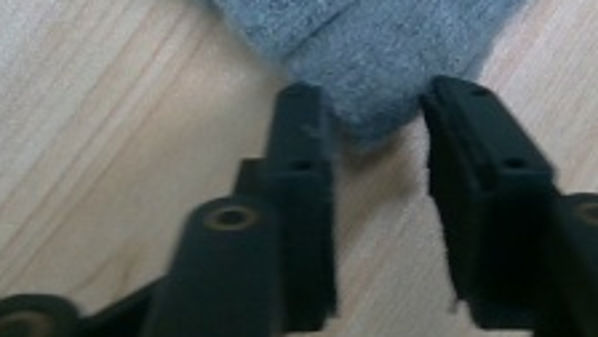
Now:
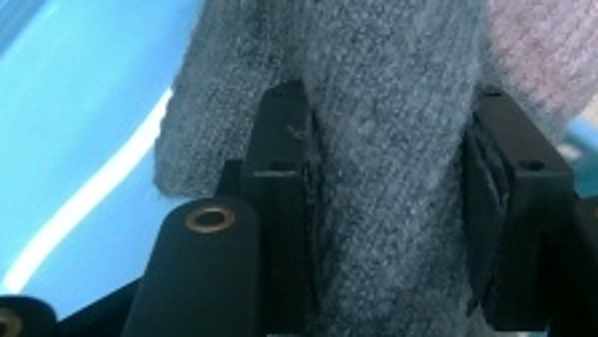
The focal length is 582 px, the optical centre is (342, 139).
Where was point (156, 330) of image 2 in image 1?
on the gripper
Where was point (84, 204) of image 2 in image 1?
out of view
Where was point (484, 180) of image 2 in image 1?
on the gripper
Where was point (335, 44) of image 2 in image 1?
moved
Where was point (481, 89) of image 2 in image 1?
moved
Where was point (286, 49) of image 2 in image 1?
moved
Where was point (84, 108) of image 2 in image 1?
out of view
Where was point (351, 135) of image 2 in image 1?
moved
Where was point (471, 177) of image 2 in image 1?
on the gripper
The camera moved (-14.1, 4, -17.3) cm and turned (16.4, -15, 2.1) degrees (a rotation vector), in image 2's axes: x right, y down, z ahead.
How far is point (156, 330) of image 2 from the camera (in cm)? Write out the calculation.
In image 1: it moves with the camera, so can't triangulate
Depth by eye: about 5.7 cm
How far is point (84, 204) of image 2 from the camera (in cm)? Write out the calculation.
In image 1: out of view, so can't triangulate
Depth by eye: about 26.7 cm
